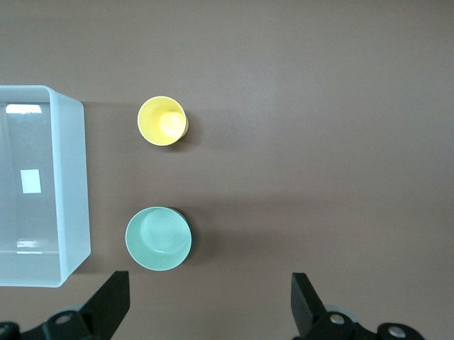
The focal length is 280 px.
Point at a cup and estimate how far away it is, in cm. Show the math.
Position in the image: (162, 120)
Opposite edges: (147, 100), (175, 142)
Size in the image = √((175 − 147)² + (142 − 100)²) = 50 px
Real size ≈ 9.0 cm
Distance = focal length × real size / size in the image = 280 × 9.0 / 50 = 50.4 cm
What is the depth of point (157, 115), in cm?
49.1
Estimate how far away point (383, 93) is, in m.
0.491
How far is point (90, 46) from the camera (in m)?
0.493
